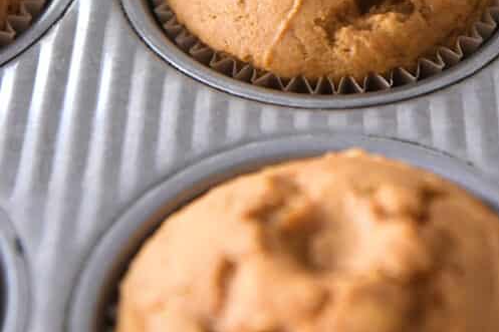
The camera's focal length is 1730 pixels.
Please tell me the depth of the paper liner at x=326, y=82 as seen from the camera. (Unit: inches) Use a full sentence.
The estimated depth of the paper liner at x=326, y=82 from the camera is 12.4 in.

